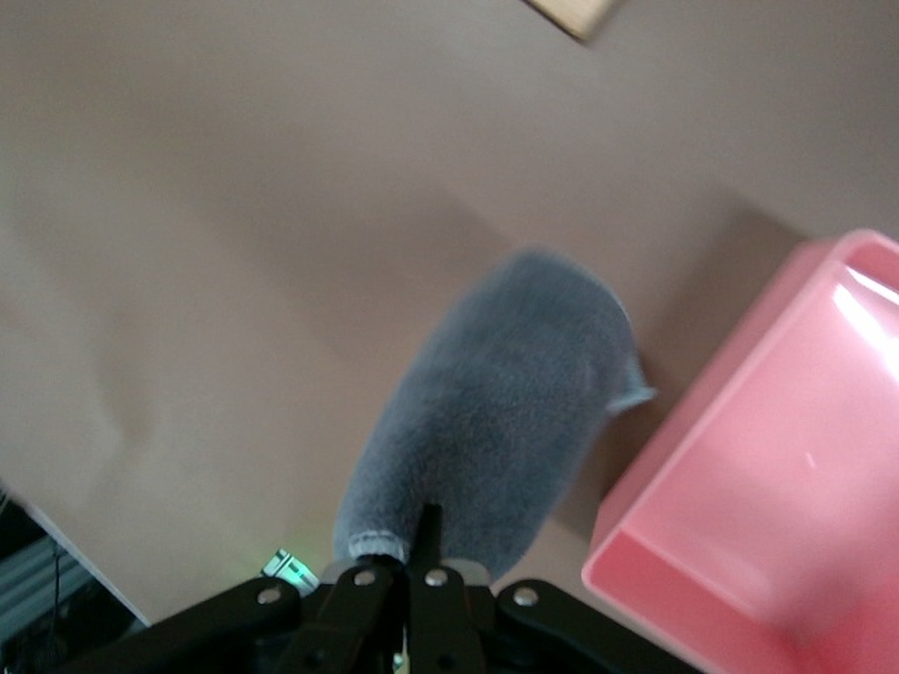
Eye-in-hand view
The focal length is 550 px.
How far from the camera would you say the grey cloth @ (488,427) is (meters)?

~0.171 m

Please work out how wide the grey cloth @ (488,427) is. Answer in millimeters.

~71 mm

